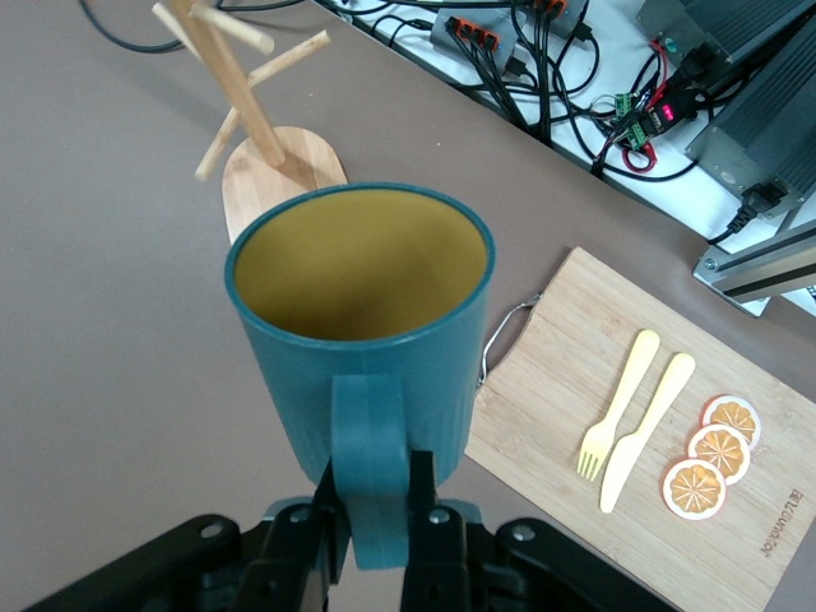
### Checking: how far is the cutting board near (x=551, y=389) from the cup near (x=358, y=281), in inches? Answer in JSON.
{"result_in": 13.6}

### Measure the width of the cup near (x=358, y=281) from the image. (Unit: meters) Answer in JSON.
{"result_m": 0.069}

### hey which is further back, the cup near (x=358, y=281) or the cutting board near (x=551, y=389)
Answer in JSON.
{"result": "cutting board"}

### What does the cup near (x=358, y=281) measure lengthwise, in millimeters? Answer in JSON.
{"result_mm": 111}

